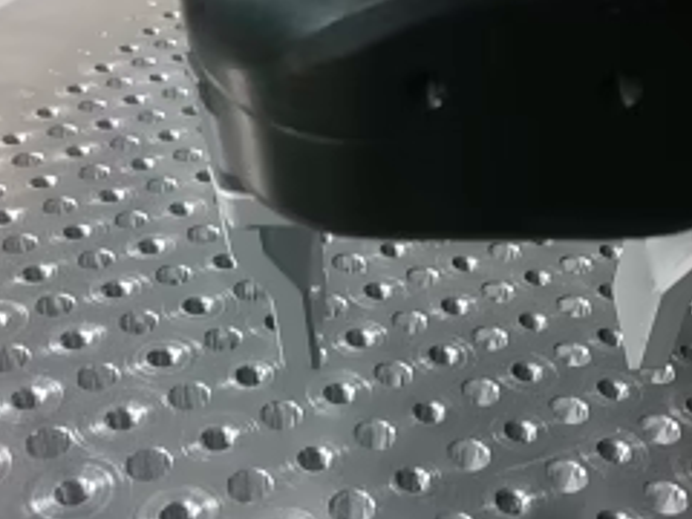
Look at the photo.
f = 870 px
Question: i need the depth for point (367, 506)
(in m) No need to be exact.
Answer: 0.16 m

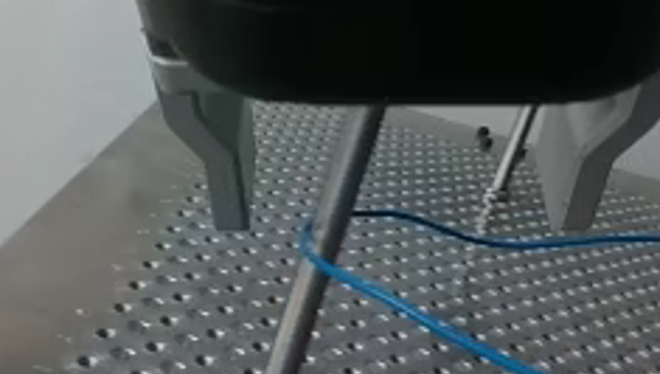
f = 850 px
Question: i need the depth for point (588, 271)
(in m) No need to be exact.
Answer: 0.53 m

